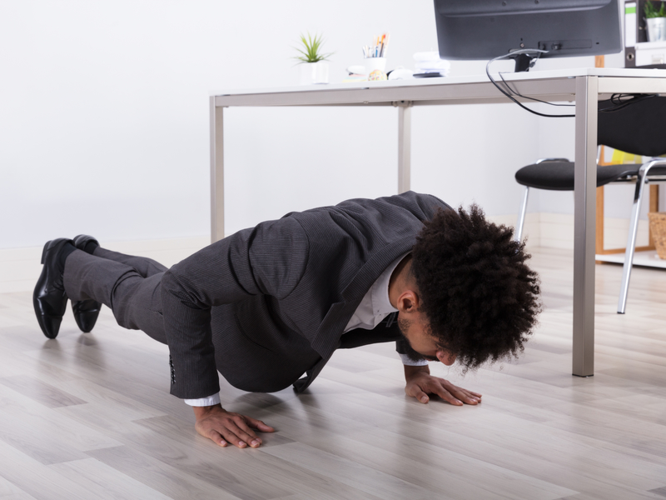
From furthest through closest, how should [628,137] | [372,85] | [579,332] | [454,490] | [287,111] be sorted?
[287,111], [628,137], [372,85], [579,332], [454,490]

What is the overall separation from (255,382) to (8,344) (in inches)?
34.4

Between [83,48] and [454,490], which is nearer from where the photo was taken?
[454,490]

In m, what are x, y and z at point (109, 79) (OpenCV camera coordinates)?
(-0.86, -0.65, 3.10)

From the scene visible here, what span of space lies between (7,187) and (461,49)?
1722 mm

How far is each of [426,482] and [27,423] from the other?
0.73 m

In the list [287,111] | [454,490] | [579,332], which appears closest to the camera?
[454,490]

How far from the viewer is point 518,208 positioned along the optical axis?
4.32 meters

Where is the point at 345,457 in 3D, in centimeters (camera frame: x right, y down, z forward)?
(2, 33, 127)

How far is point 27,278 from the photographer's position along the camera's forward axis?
9.66 feet

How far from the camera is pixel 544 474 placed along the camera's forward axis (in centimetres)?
119

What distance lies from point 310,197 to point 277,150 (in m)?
0.27

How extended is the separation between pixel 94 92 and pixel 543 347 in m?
1.96

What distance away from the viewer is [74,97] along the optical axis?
3.04m

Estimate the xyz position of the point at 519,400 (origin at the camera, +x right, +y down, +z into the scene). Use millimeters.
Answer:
(366, 294, 1580)

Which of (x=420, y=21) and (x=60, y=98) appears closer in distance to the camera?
(x=60, y=98)

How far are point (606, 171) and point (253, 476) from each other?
189 centimetres

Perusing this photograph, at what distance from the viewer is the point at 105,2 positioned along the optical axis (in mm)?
3061

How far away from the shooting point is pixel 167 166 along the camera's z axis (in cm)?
329

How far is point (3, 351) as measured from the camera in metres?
2.01

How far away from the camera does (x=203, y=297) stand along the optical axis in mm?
1258

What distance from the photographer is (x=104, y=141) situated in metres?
3.12

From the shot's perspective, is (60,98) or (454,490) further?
(60,98)
